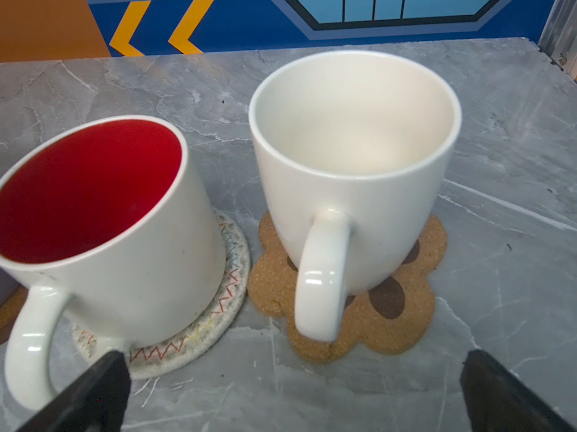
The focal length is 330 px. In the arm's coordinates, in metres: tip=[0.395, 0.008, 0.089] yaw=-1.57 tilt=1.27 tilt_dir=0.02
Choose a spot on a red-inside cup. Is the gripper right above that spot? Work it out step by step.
Red-inside cup: pixel (84, 189)
Going straight down, the gripper lands at: (307, 431)
Gap right in the image ≈ -0.119 m
Gap up in the image ≈ 0.096 m
Image right, in the arm's axes = (cos(yaw), sin(yaw)) = (cos(-1.57), sin(-1.57)) = (0.001, -1.000)
Image up, in the arm's axes = (-sin(yaw), cos(yaw)) = (1.000, 0.001)
Move = gap right · image right + gap up · image up = -0.119 · (0.001, -1.000) + 0.096 · (1.000, 0.001) = (0.096, 0.119) m
Target = tip + move = (0.395, 0.008) + (0.096, 0.119) = (0.491, 0.127) m
Length of the move = √(0.096² + 0.119²) = 0.153 m
Lined up (within 0.02 m)? 0.153 ≥ 0.02, so no
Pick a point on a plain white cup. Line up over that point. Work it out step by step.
Plain white cup: pixel (355, 118)
Going straight down, the gripper lands at: (307, 431)
Gap right in the image ≈ 0.031 m
Gap up in the image ≈ 0.112 m
Image right, in the arm's axes = (cos(yaw), sin(yaw)) = (cos(-1.57), sin(-1.57)) = (0.001, -1.000)
Image up, in the arm's axes = (-sin(yaw), cos(yaw)) = (1.000, 0.001)
Move = gap right · image right + gap up · image up = 0.031 · (0.001, -1.000) + 0.112 · (1.000, 0.001) = (0.112, -0.031) m
Target = tip + move = (0.395, 0.008) + (0.112, -0.031) = (0.507, -0.023) m
Length of the move = √(0.112² + (-0.031)²) = 0.116 m
Lined up before moving (within 0.02 m)? 0.116 ≥ 0.02, so no
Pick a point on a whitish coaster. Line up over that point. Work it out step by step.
Whitish coaster: pixel (152, 360)
Going straight down, the gripper lands at: (307, 431)
Gap right in the image ≈ -0.079 m
Gap up in the image ≈ 0.029 m
Image right, in the arm's axes = (cos(yaw), sin(yaw)) = (cos(-1.57), sin(-1.57)) = (0.001, -1.000)
Image up, in the arm's axes = (-sin(yaw), cos(yaw)) = (1.000, 0.001)
Move = gap right · image right + gap up · image up = -0.079 · (0.001, -1.000) + 0.029 · (1.000, 0.001) = (0.029, 0.079) m
Target = tip + move = (0.395, 0.008) + (0.029, 0.079) = (0.424, 0.087) m
Length of the move = √(0.029² + 0.079²) = 0.084 m
Lined up before moving (within 0.02 m)? 0.084 ≥ 0.02, so no
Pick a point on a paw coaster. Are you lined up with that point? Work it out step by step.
Paw coaster: pixel (387, 315)
Going straight down, the gripper lands at: (307, 431)
Gap right in the image ≈ 0.044 m
Gap up in the image ≈ 0.045 m
Image right, in the arm's axes = (cos(yaw), sin(yaw)) = (cos(-1.57), sin(-1.57)) = (0.001, -1.000)
Image up, in the arm's axes = (-sin(yaw), cos(yaw)) = (1.000, 0.001)
Move = gap right · image right + gap up · image up = 0.044 · (0.001, -1.000) + 0.045 · (1.000, 0.001) = (0.045, -0.044) m
Target = tip + move = (0.395, 0.008) + (0.045, -0.044) = (0.440, -0.036) m
Length of the move = √(0.045² + (-0.044)²) = 0.063 m
Lined up (within 0.02 m)? 0.063 ≥ 0.02, so no
